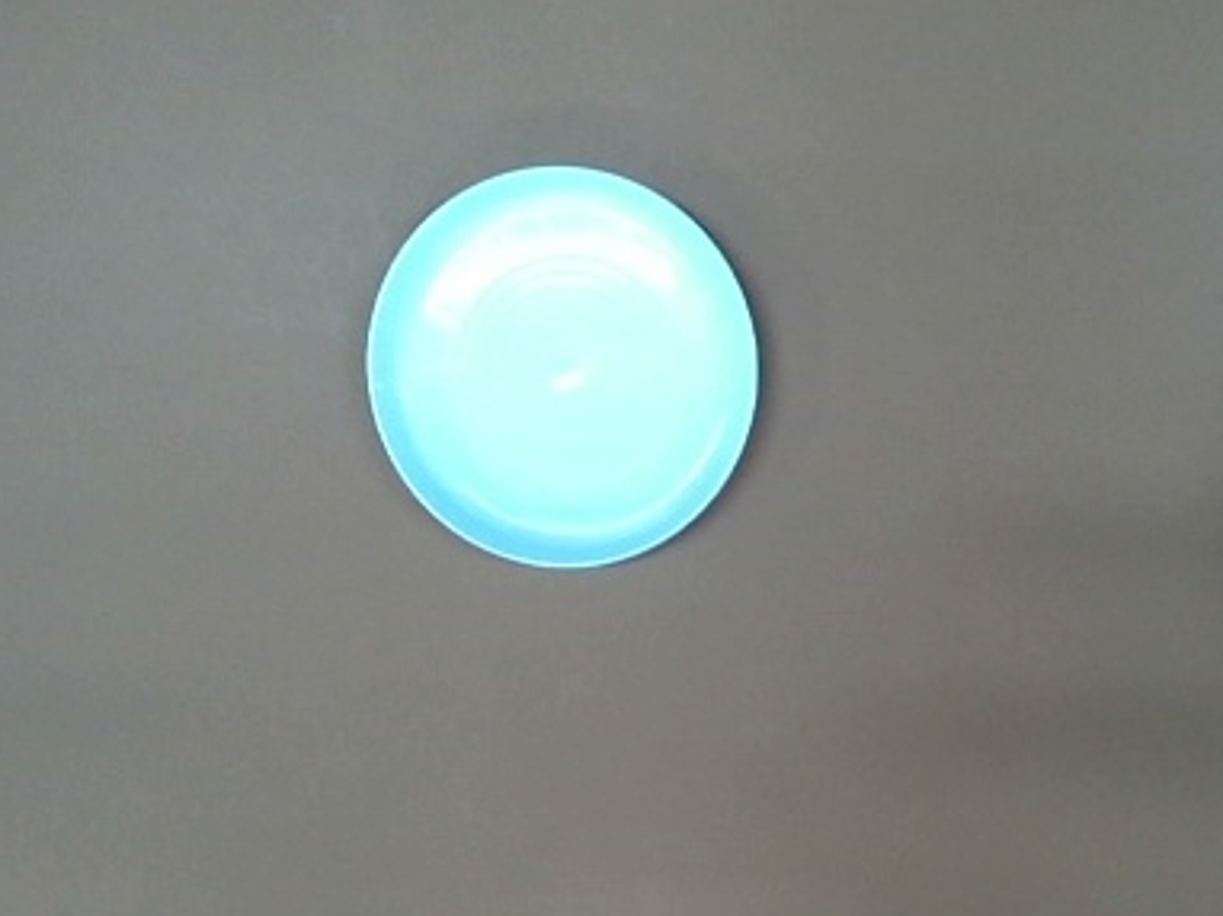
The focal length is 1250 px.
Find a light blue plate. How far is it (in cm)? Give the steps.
Pixel: (565, 376)
Opposite edges: (563, 168), (563, 565)
Size in the image = 565 - 168 = 397 px
Physical size ≈ 18.5 cm
Depth = focal length * physical size / size in the image = 1250 * 18.5 / 397 = 58.2 cm
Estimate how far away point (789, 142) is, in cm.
57.2
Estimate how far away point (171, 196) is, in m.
0.593
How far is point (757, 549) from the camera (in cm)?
61.3
